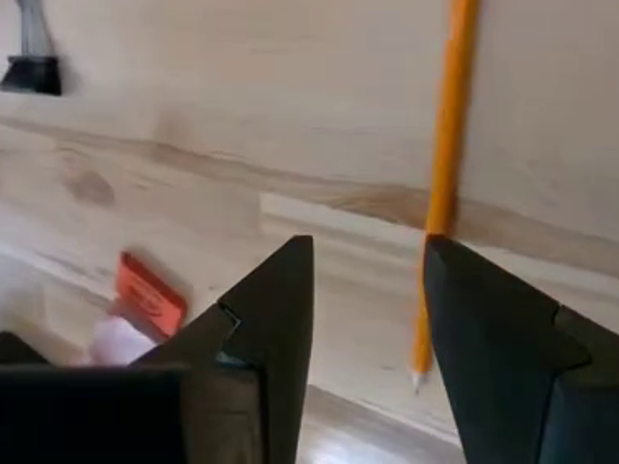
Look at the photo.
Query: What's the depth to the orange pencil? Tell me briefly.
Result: 17.6 cm, roughly.
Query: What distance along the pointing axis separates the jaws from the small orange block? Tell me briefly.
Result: About 14.4 cm.
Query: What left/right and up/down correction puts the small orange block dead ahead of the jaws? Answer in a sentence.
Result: Correction is 10.6 cm left and 10.3 cm down.
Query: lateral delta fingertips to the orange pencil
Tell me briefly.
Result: 3.1 cm right or so.
